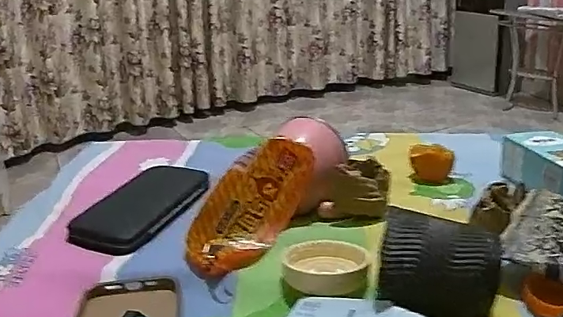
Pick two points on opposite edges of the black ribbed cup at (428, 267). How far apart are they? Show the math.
Real span ≈ 7.2 cm
Edge pixels: (379, 255), (499, 284)
Span in the image = √((499 - 379)² + (284 - 255)²) = 123 px
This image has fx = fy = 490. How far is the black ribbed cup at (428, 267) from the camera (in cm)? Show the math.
Distance from the camera = focal length · real span / span in the image = 490 · 7.2 / 123 = 28.7 cm
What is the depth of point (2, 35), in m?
1.669
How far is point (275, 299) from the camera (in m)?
0.315
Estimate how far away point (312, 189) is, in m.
0.408
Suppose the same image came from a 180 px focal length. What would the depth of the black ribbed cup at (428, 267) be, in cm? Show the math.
Distance from the camera = focal length · real span / span in the image = 180 · 7.2 / 123 = 10.5 cm
